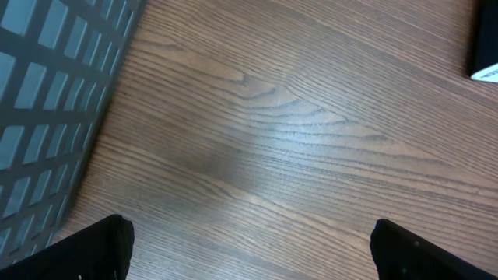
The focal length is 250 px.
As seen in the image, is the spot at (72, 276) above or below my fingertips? below
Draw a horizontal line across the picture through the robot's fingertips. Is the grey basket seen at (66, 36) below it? no
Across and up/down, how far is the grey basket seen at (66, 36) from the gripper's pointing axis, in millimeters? left by 109 mm, up by 63 mm
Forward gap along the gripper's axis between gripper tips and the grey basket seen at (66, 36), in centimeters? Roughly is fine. 9 cm
